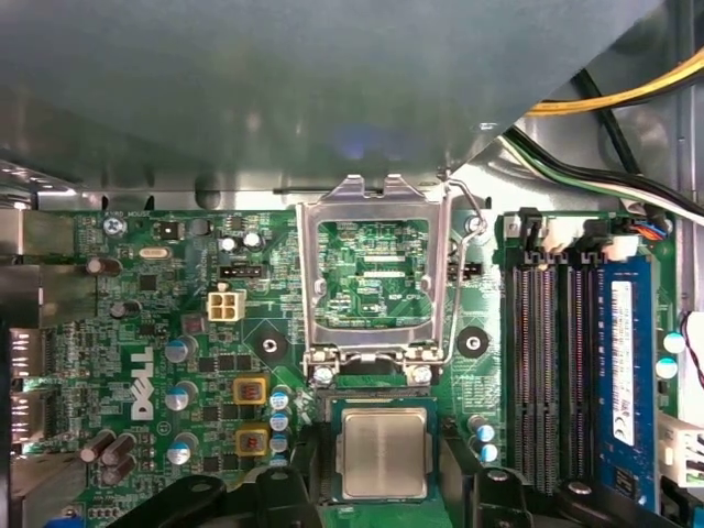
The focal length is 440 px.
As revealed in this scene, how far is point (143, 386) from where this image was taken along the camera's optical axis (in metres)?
0.159

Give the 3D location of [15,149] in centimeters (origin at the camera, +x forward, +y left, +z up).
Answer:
(11.1, 8.7, 3.1)

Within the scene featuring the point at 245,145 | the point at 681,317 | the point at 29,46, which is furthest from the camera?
the point at 681,317

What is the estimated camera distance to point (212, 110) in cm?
8.5

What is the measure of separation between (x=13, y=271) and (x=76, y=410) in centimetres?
5.9

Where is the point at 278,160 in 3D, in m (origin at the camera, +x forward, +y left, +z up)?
(0.123, 0.021, 0.031)

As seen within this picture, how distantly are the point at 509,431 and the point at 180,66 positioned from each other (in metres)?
0.159

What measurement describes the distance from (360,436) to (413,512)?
0.124 feet

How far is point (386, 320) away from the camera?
0.536 feet

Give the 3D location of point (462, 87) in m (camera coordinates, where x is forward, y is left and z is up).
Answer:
(0.075, -0.019, 0.032)

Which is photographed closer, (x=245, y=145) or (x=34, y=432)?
(x=245, y=145)

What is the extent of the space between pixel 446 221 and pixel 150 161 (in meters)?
0.090

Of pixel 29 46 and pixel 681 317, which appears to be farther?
pixel 681 317

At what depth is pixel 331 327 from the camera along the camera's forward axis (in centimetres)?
16.2

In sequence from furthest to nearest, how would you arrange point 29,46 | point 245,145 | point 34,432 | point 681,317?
point 681,317 → point 34,432 → point 245,145 → point 29,46

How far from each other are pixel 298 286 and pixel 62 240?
8.4 cm

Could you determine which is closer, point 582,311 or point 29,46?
point 29,46

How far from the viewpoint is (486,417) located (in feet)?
0.538

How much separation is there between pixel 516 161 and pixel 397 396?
0.103 m

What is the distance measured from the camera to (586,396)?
0.521ft

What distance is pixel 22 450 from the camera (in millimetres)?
152

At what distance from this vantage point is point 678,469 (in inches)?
5.66

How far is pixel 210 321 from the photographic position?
0.161 metres
